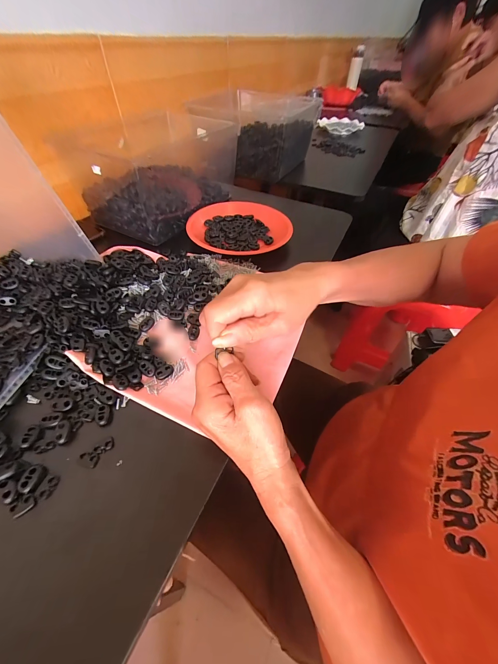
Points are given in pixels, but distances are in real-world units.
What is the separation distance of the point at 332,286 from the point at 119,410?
25.8cm

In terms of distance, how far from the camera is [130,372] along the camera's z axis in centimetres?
29.4

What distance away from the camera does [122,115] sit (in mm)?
559

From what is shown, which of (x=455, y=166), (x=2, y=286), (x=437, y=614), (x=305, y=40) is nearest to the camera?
(x=437, y=614)

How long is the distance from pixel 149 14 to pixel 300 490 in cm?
91.8

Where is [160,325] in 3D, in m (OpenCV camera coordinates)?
(-0.118, -0.008, 0.346)

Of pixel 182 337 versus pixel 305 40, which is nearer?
pixel 182 337

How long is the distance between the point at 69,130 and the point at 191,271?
32.8 centimetres

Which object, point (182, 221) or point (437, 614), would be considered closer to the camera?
point (437, 614)

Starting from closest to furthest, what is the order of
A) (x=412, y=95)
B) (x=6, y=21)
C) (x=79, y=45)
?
(x=79, y=45), (x=6, y=21), (x=412, y=95)

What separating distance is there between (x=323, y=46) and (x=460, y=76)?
87.6 centimetres

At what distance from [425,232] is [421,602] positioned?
0.81 metres

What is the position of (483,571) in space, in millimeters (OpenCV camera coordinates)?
(126, 129, 140)

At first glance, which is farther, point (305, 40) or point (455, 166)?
point (305, 40)

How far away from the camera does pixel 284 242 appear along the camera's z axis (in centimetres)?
45.7

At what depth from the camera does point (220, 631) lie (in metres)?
0.72

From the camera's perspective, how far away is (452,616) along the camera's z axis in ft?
0.46

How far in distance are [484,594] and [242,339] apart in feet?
0.68

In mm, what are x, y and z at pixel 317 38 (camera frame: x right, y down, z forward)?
(322, -1392, 1230)

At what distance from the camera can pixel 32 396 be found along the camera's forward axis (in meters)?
0.28

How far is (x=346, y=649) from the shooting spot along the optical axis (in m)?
0.17

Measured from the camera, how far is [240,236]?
492mm

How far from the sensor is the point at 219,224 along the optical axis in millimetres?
512
